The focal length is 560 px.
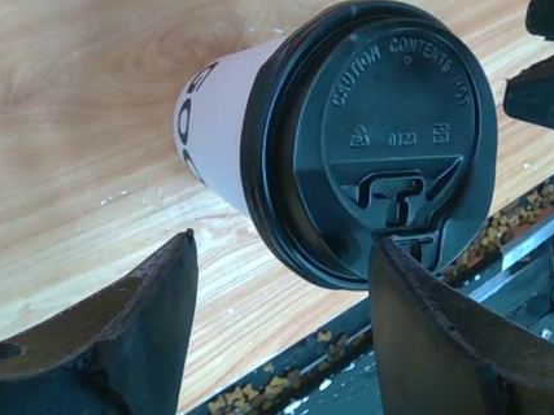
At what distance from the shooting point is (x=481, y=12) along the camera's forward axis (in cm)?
33.3

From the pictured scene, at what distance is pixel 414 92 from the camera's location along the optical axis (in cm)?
16.3

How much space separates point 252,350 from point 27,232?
12.9 cm

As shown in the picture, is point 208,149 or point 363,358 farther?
point 363,358

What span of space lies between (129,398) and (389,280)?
0.058 m

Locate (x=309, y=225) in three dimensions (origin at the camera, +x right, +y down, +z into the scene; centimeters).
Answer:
(0.9, 0.5, 15.3)

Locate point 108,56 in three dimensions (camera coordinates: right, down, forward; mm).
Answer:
(-71, -64, 236)

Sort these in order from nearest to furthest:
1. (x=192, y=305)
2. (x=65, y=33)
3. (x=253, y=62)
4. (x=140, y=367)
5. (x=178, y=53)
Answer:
1. (x=140, y=367)
2. (x=192, y=305)
3. (x=253, y=62)
4. (x=65, y=33)
5. (x=178, y=53)

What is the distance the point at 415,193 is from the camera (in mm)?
171

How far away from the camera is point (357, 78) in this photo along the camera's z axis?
0.152 metres

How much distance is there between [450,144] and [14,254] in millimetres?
178

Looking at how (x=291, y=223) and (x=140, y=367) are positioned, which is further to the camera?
(x=291, y=223)

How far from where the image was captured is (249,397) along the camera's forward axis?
0.320m

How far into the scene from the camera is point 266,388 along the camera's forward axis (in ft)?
1.061

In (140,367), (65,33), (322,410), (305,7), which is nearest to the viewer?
(140,367)

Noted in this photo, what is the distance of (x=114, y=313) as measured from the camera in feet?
0.304

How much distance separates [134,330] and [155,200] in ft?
0.580

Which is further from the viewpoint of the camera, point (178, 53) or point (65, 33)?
point (178, 53)

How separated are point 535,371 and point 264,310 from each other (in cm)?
23.7

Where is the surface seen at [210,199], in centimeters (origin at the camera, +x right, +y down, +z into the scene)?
(-3.2, -0.4, 27.2)

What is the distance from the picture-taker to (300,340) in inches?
12.67

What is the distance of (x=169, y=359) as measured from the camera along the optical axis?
0.366 ft

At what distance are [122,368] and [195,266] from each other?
6.1 centimetres
